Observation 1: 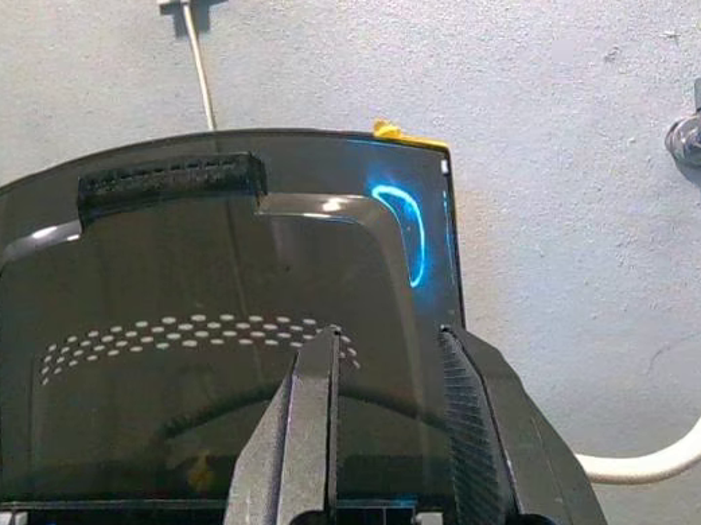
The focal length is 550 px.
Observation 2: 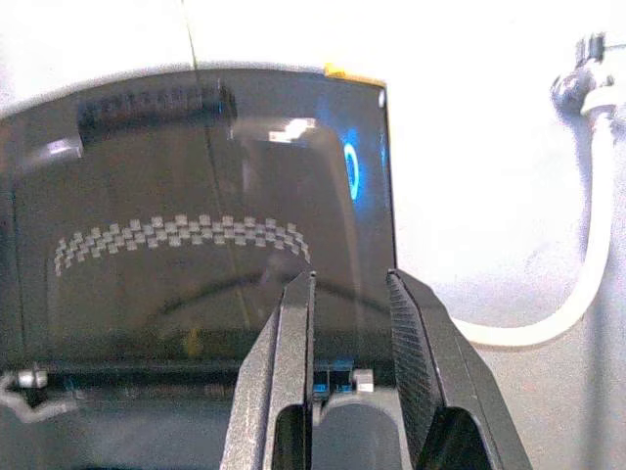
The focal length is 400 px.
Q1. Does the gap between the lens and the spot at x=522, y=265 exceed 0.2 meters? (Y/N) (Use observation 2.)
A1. Y

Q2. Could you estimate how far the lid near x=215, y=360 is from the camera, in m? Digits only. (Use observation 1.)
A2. 0.420

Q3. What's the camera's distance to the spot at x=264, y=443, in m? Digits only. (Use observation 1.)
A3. 0.078

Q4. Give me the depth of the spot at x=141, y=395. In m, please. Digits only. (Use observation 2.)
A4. 0.386

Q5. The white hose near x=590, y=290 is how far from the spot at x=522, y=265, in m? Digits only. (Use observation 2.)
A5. 0.139

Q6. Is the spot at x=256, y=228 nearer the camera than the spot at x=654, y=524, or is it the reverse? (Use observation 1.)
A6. spot at x=256, y=228

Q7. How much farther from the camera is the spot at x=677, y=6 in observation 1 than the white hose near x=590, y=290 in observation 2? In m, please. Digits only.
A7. 0.155

